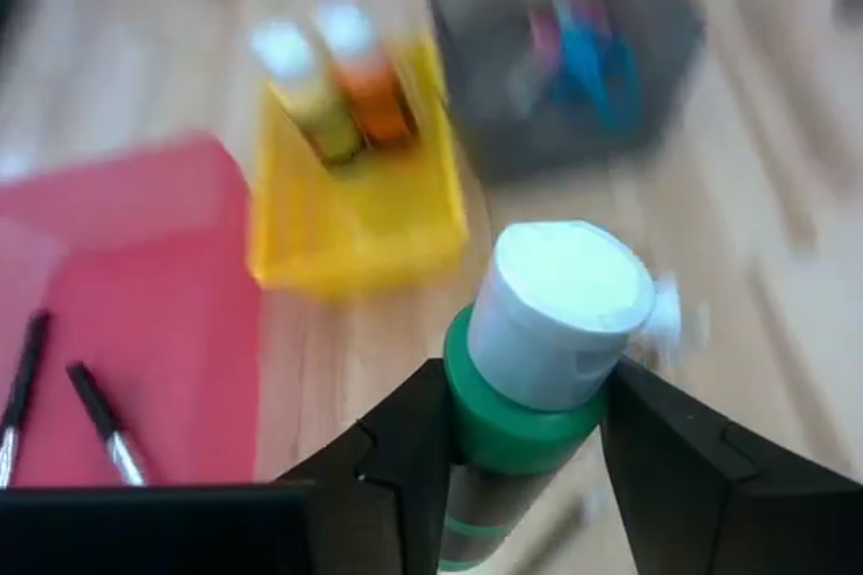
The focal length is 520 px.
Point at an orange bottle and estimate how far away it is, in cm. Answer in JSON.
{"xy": [363, 64], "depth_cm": 27.6}
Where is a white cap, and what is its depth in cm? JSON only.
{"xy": [282, 48], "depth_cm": 27.1}
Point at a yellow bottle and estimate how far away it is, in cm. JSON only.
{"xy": [307, 90], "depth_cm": 28.1}
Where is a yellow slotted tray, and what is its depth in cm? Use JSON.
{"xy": [360, 229], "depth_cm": 33.7}
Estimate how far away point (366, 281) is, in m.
0.292
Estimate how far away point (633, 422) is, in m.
0.084
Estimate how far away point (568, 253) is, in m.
0.083
